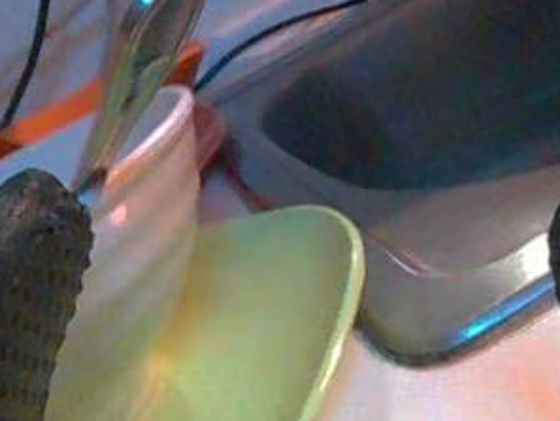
1. Let me know the depth of the spot at (x=340, y=38).
The z-distance from the camera to the spot at (x=340, y=38) is 0.551 m.
2. Which one is farther, camera-wise: the spot at (x=270, y=168) or the spoon handle @ (x=138, y=67)?
Measured from the camera, the farther of the spot at (x=270, y=168) and the spoon handle @ (x=138, y=67) is the spot at (x=270, y=168).
3. Need the camera-distance difference: the spot at (x=251, y=148) minus the spot at (x=506, y=333).
The depth gap between the spot at (x=506, y=333) and the farther spot at (x=251, y=148) is 0.230 m.
4. Compare the depth of the spot at (x=82, y=255) and the spot at (x=374, y=384); which is closer to the camera?
For the spot at (x=82, y=255) versus the spot at (x=374, y=384), closer to the camera is the spot at (x=82, y=255).
5. How much distance separates the camera from the spot at (x=444, y=303)?
The distance between the camera and the spot at (x=444, y=303) comes out to 0.186 m.
